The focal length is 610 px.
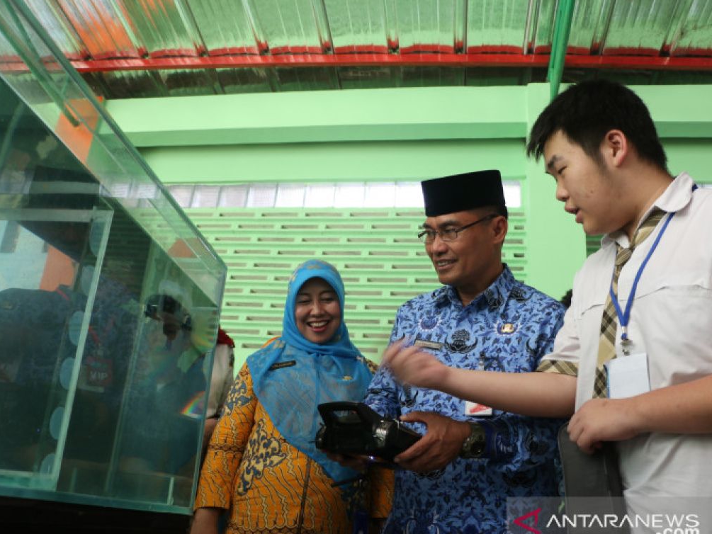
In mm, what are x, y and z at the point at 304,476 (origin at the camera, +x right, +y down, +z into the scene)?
(-135, 552, 1609)

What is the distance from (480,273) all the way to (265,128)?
2.68 m

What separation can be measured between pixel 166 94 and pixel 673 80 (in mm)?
3478

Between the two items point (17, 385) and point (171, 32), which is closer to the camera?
point (17, 385)

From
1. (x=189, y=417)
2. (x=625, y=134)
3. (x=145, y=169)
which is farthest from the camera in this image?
(x=189, y=417)

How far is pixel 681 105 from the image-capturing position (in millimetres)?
3628

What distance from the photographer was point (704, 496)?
80 centimetres

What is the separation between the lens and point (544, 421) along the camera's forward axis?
4.31 ft

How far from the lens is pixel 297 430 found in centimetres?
169

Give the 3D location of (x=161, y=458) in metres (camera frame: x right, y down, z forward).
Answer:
(-0.47, 0.46, 1.49)

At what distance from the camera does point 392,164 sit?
13.2ft

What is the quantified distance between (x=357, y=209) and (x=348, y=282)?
49cm

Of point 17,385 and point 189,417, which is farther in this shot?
point 189,417

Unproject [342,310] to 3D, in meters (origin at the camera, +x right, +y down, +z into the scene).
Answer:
(-0.04, 0.14, 2.03)

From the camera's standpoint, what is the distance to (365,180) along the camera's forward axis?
13.1 ft

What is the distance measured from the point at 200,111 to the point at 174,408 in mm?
2920

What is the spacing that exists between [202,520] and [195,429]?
24 cm

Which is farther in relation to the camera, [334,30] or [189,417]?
[334,30]

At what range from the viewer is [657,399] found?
0.83m

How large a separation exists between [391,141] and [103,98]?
6.89 feet

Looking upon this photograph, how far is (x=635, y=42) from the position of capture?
11.7ft

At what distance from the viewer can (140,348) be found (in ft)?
4.50

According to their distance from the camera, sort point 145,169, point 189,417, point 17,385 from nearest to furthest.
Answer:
point 17,385, point 145,169, point 189,417
